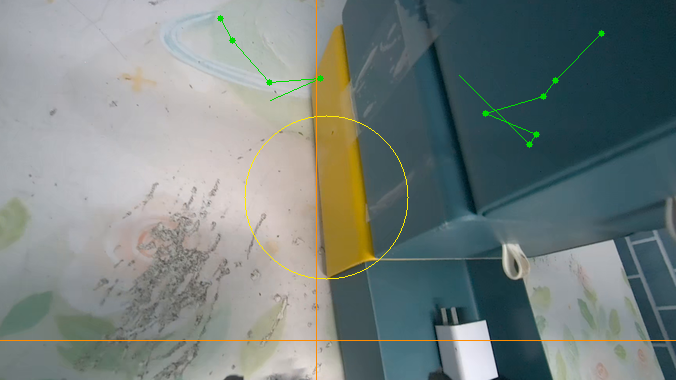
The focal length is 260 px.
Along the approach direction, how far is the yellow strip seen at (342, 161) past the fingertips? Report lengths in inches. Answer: 5.7
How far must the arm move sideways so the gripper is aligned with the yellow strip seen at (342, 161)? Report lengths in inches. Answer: right by 0.2
